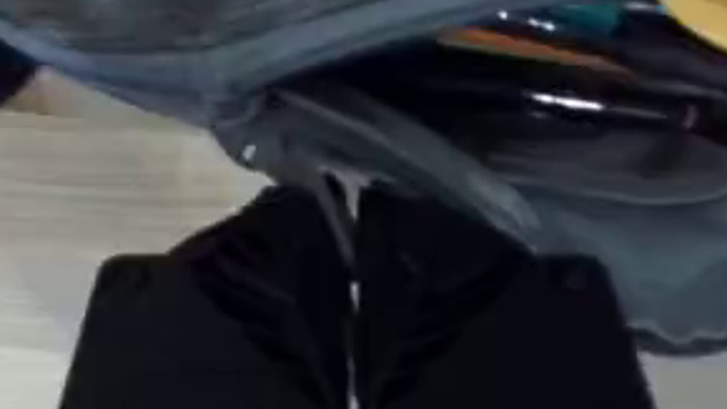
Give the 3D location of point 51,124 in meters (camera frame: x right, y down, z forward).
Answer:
(-0.098, -0.025, 0.284)

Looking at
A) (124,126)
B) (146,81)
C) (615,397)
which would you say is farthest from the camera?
(124,126)

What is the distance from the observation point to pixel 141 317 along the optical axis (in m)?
0.14

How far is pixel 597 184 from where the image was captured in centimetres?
22.8

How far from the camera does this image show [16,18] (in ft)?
0.58

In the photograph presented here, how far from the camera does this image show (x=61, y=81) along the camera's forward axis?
0.28 meters

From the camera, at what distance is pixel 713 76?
0.745ft

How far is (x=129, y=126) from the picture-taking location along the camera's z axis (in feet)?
0.93

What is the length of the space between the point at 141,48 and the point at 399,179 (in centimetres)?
6.2

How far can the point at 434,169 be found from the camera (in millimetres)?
201

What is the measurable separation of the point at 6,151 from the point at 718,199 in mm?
211

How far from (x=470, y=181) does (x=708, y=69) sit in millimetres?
72

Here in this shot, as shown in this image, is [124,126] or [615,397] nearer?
[615,397]

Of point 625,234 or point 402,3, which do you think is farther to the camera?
point 625,234

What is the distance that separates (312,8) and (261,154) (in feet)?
0.12

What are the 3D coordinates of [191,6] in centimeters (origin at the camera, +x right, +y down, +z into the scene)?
(-3.4, -3.9, 17.9)

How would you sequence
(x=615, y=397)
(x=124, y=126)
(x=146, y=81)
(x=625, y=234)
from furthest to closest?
(x=124, y=126) > (x=625, y=234) > (x=146, y=81) > (x=615, y=397)

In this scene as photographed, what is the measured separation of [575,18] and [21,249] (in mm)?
196

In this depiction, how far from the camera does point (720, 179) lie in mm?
230

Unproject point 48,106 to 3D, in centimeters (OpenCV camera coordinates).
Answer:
(-9.8, -3.0, 28.1)

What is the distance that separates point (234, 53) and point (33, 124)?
0.409 feet

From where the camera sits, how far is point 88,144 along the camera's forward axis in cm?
28.6
